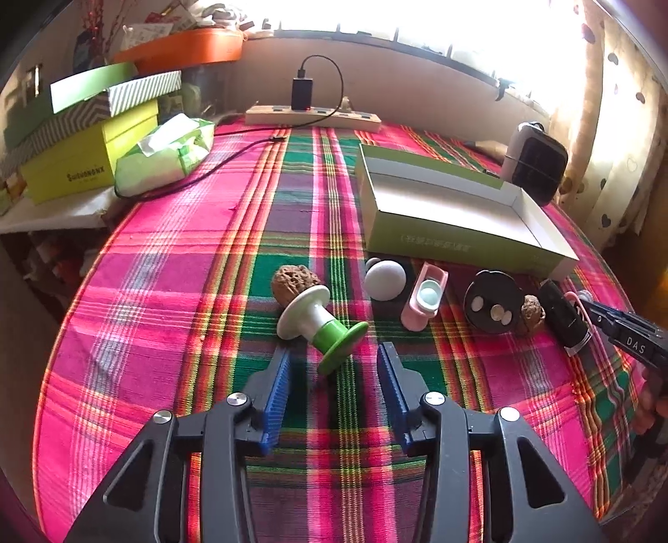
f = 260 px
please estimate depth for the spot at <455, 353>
14.1 cm
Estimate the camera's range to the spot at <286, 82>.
46.5 cm
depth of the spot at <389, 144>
37.3 cm
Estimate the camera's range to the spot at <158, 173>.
20.5 cm
